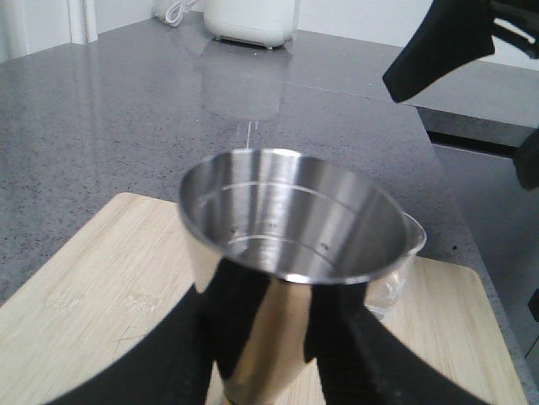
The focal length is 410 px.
| the jigger at pixel (281,223) sideways correction | Right: 3 millimeters. |
| the bamboo cutting board at pixel (104,291) separation from fingertips | 158 millimeters. |
